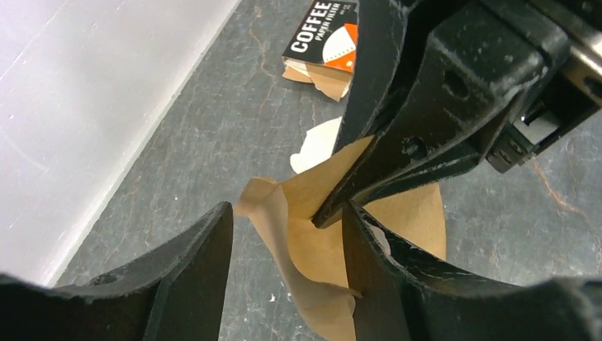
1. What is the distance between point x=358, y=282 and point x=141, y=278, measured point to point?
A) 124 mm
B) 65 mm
B
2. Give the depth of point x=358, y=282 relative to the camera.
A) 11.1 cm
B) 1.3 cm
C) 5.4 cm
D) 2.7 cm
A
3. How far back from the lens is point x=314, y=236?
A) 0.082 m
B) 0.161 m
B
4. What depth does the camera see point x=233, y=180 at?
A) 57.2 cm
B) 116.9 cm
A
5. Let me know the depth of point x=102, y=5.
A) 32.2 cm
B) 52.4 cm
B
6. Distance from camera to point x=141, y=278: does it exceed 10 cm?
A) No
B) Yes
A
